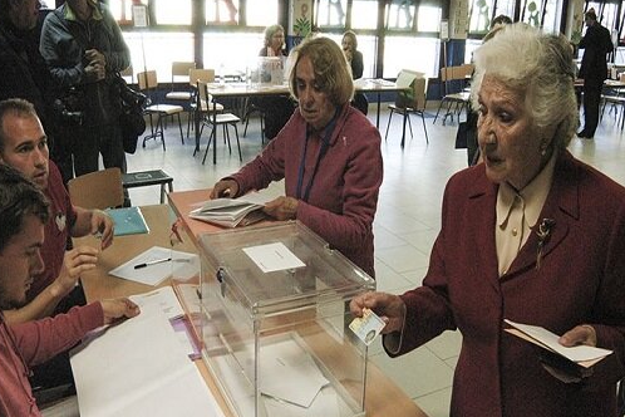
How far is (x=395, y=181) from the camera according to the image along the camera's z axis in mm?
6297

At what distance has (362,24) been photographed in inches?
410

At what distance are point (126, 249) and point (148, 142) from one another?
5.51 meters

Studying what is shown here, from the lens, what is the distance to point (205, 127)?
344 inches

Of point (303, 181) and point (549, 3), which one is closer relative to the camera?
point (303, 181)

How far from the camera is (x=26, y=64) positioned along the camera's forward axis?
298 cm

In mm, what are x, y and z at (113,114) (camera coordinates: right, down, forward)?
(-1252, -589, 3799)

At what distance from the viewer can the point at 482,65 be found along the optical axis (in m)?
1.31

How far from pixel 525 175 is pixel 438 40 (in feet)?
35.0

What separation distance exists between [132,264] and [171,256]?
147 mm

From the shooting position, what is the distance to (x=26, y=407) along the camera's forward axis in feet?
3.99

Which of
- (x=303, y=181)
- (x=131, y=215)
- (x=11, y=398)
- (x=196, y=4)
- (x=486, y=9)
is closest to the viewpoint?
(x=11, y=398)

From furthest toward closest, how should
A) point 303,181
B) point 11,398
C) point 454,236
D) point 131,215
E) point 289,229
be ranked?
point 131,215 > point 303,181 > point 289,229 > point 454,236 > point 11,398

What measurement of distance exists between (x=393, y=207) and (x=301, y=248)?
12.7ft

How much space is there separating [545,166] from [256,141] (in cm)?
695

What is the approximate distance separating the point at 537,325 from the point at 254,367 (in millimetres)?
618

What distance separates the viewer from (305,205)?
1.91 m

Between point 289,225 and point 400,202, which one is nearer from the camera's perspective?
point 289,225

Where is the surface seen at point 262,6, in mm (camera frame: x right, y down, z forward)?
(-776, -3156, 9392)

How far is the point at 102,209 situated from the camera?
10.2ft

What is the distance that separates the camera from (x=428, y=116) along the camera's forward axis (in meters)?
10.6

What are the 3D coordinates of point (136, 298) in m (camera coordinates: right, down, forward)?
(-0.57, 0.29, 1.98)

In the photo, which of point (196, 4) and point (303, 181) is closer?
point (303, 181)
